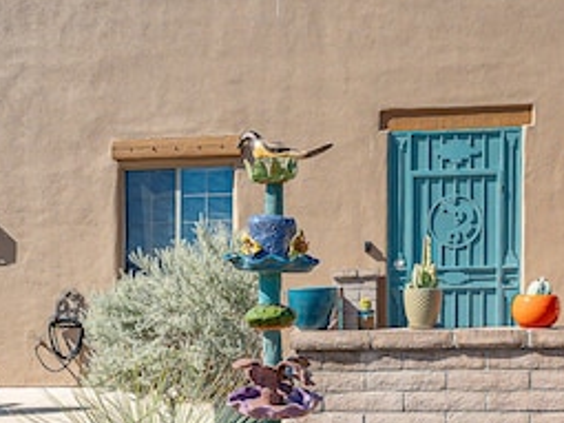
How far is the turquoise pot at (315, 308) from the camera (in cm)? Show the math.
Edge pixels: (287, 304), (337, 304)
Physical size ≈ 32.2 cm
Size in pixels = 337 - 287 = 50 px
Focal length ≈ 680 px
Distance = focal length · physical size / size in pixels = 680 · 32.2 / 50 = 437.9 cm
